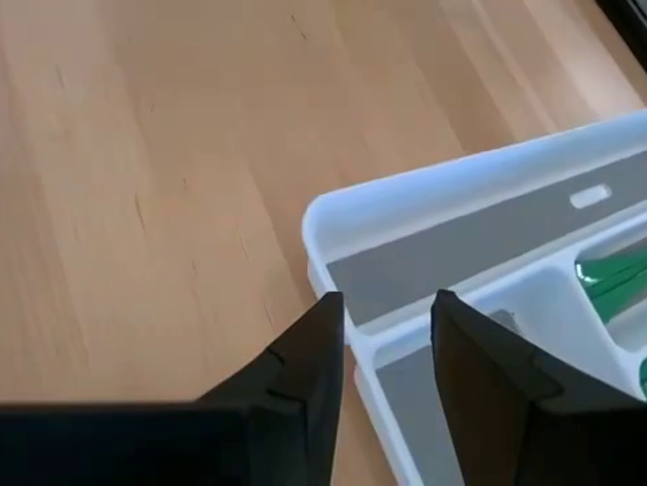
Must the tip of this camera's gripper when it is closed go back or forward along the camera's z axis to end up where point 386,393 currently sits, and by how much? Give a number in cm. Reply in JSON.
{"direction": "forward", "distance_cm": 10.3}

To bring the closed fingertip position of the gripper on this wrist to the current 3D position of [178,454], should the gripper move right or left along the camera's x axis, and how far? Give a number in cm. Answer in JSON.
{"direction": "left", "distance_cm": 2.9}

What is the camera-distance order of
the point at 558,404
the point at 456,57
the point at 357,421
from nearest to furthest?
the point at 558,404
the point at 357,421
the point at 456,57

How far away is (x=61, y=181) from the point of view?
0.21 metres

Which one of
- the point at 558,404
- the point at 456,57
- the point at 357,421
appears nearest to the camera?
the point at 558,404

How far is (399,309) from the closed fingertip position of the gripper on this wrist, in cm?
12.3

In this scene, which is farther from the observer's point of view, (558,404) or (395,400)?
(395,400)

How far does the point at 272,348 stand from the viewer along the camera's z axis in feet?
0.24

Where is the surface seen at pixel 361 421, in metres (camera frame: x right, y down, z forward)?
(0.018, 0.084, 0.205)

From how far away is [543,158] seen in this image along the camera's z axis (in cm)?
26.5

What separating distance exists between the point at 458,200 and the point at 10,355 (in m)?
0.23

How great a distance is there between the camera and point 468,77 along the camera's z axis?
312 millimetres

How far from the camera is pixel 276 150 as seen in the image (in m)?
0.25

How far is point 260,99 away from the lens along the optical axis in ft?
0.85

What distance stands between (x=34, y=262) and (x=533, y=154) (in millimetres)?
265

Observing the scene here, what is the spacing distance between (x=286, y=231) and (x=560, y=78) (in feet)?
0.88

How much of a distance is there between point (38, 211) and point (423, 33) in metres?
0.27

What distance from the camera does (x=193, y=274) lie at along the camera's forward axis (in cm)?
21.1

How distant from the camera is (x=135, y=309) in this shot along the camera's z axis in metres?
0.20

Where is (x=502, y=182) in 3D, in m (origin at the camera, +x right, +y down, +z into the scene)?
(0.111, -0.037, 0.265)

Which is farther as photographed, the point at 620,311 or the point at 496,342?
the point at 620,311

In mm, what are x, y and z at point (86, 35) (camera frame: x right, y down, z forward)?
(-129, -113, 245)

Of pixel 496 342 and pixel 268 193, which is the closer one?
pixel 496 342

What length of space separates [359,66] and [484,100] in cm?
9.5

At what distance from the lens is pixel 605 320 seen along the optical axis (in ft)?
0.83

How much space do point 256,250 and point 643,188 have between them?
0.29m

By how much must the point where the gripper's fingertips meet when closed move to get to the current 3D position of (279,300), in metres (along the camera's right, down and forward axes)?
(-0.039, 0.009, 0.109)
